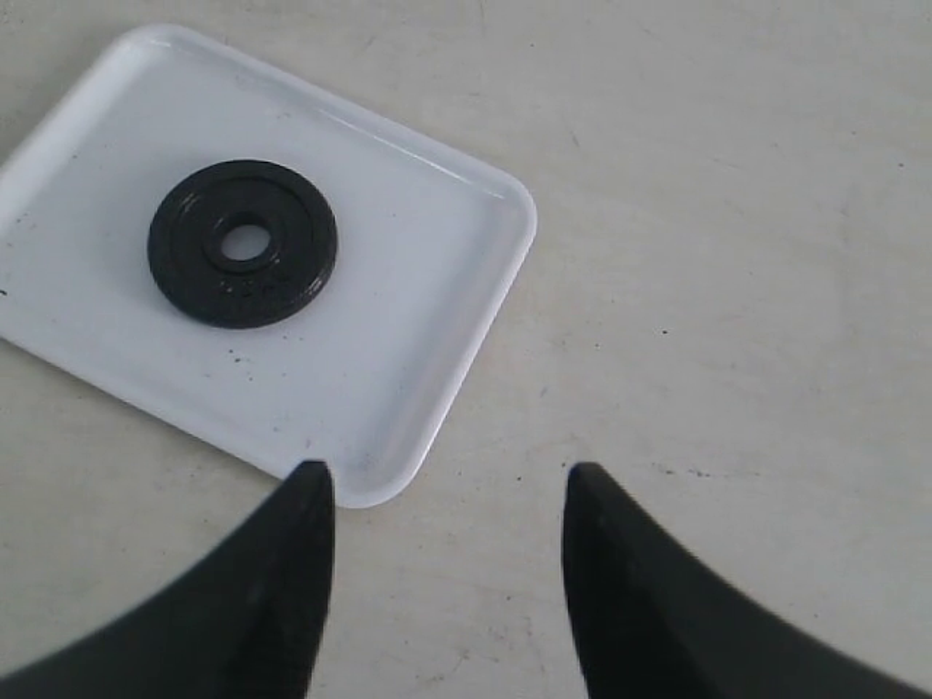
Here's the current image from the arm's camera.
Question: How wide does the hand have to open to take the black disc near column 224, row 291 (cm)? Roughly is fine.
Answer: approximately 9 centimeters

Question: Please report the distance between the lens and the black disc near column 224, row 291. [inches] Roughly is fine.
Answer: approximately 14 inches

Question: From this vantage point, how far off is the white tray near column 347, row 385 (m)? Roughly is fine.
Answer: approximately 0.35 meters

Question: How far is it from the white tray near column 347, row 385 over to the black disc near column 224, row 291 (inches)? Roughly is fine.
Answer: approximately 3 inches

